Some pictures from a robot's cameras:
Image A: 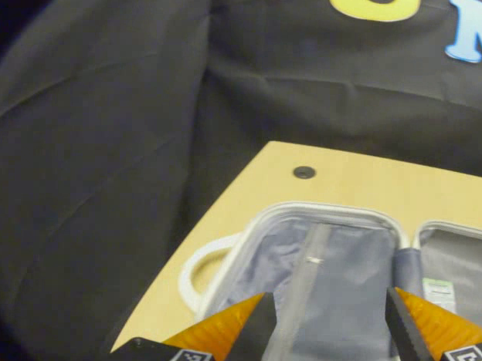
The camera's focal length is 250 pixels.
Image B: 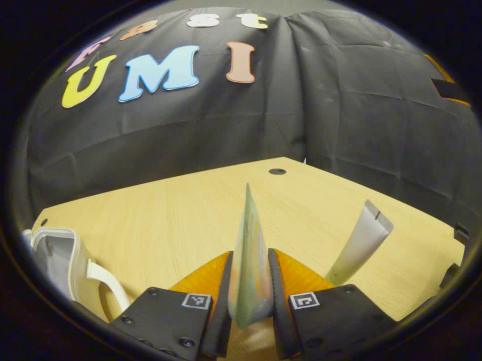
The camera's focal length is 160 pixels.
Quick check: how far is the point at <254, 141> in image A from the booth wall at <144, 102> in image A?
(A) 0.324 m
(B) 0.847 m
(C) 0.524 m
(C)
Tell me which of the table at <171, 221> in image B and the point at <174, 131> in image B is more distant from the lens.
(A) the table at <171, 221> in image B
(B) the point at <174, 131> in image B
(B)
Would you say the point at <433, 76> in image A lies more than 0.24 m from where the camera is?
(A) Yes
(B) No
(A)
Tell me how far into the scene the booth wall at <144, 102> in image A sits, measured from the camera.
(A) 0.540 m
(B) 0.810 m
(B)
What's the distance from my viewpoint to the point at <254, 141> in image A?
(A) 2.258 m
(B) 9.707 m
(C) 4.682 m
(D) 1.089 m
(D)
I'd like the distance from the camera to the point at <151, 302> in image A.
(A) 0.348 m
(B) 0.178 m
(A)
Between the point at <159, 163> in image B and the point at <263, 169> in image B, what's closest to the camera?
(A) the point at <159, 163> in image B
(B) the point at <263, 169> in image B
(B)
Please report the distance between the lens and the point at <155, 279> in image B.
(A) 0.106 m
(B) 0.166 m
(B)
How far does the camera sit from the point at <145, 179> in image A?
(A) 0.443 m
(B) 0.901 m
(B)
